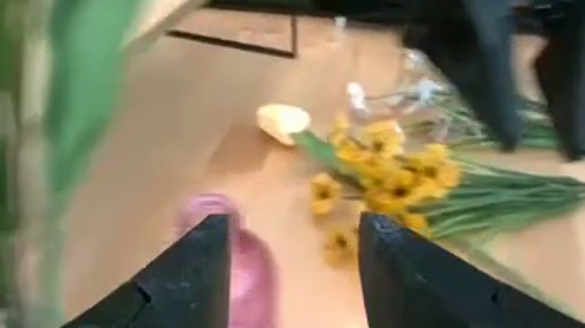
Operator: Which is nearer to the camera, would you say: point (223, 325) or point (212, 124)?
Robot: Point (223, 325)
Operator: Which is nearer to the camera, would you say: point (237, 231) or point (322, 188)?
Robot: Point (237, 231)
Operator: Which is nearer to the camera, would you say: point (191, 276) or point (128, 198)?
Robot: Point (191, 276)
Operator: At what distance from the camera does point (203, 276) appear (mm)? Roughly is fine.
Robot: 76 millimetres
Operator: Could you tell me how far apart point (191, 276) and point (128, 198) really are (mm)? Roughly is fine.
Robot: 373 millimetres
